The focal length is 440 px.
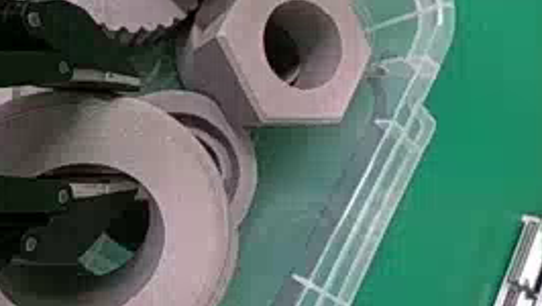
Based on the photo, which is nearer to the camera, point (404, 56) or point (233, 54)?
point (233, 54)

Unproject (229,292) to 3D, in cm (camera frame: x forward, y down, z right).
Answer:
(25.6, 7.9, -2.3)

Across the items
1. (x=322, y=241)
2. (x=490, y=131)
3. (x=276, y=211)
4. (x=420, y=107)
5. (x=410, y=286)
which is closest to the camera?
(x=322, y=241)

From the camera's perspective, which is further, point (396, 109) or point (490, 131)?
point (490, 131)

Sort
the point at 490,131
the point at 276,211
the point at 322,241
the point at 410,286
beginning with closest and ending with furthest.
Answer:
the point at 322,241 → the point at 276,211 → the point at 410,286 → the point at 490,131

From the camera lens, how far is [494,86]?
46.0cm

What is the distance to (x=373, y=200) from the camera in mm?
223

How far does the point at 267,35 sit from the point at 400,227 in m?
0.224

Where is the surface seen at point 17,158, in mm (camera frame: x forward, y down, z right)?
(147, 1, -80)

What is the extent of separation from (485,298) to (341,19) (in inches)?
14.23

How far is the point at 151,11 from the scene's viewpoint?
25.6cm

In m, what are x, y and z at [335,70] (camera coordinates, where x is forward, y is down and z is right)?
(0.254, -0.048, 0.038)

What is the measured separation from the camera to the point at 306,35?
0.281 meters

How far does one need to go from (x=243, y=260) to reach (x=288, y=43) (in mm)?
144

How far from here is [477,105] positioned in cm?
44.9

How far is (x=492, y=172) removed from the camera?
0.457m

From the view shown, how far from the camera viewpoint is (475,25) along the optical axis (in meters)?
0.447

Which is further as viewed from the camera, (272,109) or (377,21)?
(377,21)

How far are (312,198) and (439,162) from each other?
9.25 inches

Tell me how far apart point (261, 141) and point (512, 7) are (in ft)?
1.166

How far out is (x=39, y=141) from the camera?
0.488ft

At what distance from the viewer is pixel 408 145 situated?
0.765ft

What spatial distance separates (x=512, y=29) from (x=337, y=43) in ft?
1.077
